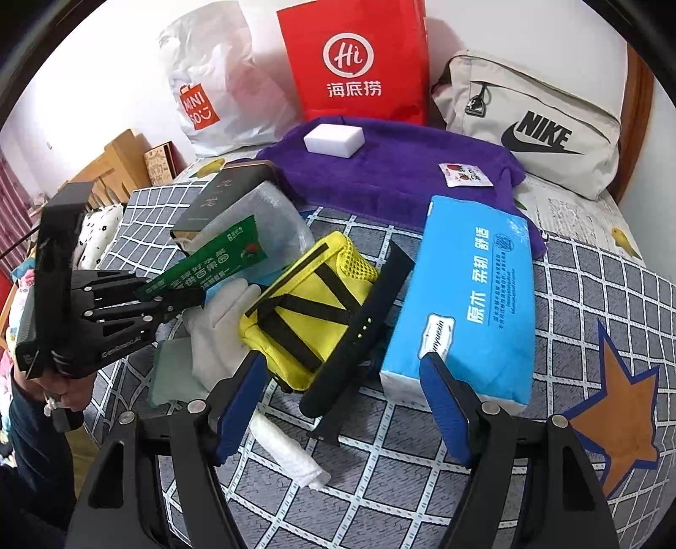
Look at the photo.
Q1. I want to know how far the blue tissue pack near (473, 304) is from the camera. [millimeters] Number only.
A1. 135

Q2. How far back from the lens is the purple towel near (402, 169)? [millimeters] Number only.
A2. 318

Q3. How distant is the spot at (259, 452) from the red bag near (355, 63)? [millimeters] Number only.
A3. 505

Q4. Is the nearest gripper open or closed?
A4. open

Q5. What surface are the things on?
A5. a bed with a grey checked cover

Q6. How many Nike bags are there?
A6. There is one Nike bag.

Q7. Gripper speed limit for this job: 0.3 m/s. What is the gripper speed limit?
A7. 0.3 m/s

